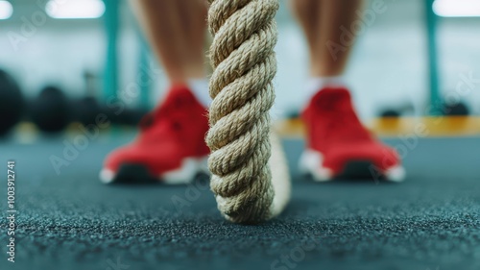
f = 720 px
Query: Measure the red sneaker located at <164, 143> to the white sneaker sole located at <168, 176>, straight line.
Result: 2.3 inches
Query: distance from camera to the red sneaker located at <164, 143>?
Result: 47.6 inches
